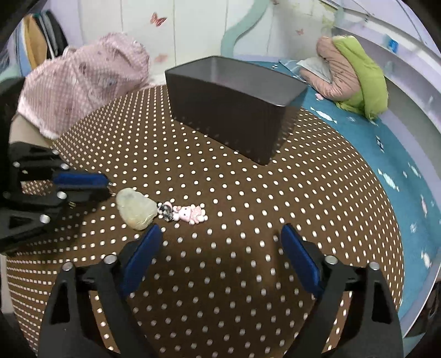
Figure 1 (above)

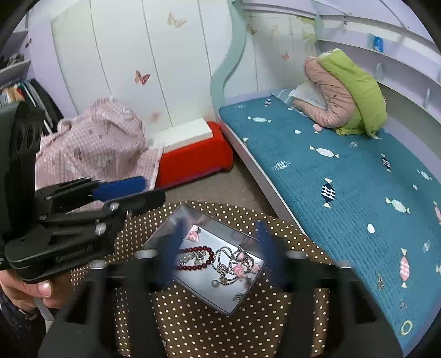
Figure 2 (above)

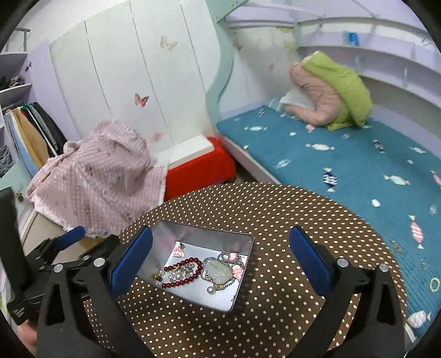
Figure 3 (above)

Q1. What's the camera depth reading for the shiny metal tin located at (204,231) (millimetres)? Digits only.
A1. 213

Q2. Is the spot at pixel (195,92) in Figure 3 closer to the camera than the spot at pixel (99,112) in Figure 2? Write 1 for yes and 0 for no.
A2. 0

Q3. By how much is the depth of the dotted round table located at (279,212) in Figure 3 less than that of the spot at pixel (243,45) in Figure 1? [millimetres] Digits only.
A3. 801

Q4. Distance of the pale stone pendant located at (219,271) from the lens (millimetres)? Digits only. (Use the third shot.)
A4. 208

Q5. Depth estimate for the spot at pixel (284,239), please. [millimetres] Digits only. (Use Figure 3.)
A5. 234

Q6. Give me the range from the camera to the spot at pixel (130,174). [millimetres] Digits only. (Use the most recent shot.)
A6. 939

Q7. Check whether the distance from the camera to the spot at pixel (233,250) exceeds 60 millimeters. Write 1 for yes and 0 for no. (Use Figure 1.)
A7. 1

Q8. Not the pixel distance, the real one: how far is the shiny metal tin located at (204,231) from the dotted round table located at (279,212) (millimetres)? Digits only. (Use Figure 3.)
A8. 136

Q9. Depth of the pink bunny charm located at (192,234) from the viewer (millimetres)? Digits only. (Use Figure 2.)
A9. 269

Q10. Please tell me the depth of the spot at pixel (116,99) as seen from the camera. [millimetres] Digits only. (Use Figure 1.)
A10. 260

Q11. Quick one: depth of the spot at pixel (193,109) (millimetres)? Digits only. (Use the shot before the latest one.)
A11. 1312

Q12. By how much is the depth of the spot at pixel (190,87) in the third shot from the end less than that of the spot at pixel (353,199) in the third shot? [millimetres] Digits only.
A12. 371

